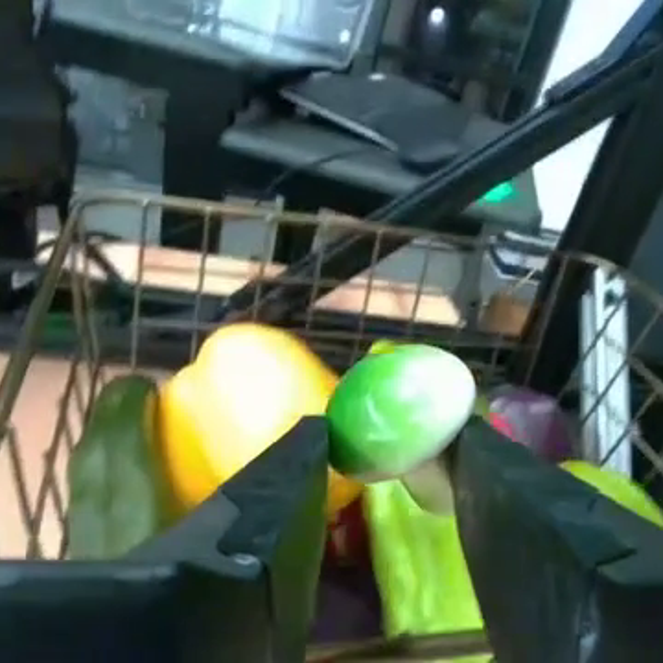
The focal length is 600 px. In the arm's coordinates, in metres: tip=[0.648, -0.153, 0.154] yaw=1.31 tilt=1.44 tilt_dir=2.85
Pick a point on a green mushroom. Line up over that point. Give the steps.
Green mushroom: at (406, 393)
Spot straight below the gripper: (395, 442)
Gap right in the image ~ -0.001 m
Gap up in the image ~ 0.001 m
Image right, in the arm's axes = (cos(yaw), sin(yaw)) = (cos(1.31), sin(1.31)) = (0.258, 0.966)
Image up, in the arm's axes = (-sin(yaw), cos(yaw)) = (-0.966, 0.258)
Move = gap right * image right + gap up * image up = -0.001 * (0.258, 0.966) + 0.001 * (-0.966, 0.258) = (-0.001, -0.001) m
Goal = tip + move = (0.648, -0.153) + (-0.001, -0.001) = (0.647, -0.154) m
Distance to move = sqrt((-0.001)**2 + (-0.001)**2) = 0.001 m
Lined up to begin with (within 0.02 m)? 0.001 < 0.02, so yes
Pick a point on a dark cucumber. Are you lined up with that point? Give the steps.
Dark cucumber: at (120, 494)
Spot straight below the gripper: (395, 442)
Gap right in the image ~ -0.063 m
Gap up in the image ~ 0.045 m (as if seen from straight overhead; perspective puts the point's pixel below the landing spot)
Image right, in the arm's axes = (cos(yaw), sin(yaw)) = (cos(1.31), sin(1.31)) = (0.258, 0.966)
Image up, in the arm's axes = (-sin(yaw), cos(yaw)) = (-0.966, 0.258)
Move = gap right * image right + gap up * image up = -0.063 * (0.258, 0.966) + 0.045 * (-0.966, 0.258) = (-0.060, -0.049) m
Goal = tip + move = (0.648, -0.153) + (-0.060, -0.049) = (0.588, -0.202) m
Distance to move = sqrt((-0.060)**2 + (-0.049)**2) = 0.077 m
Lined up (within 0.02 m)? 0.077 >= 0.02, so no
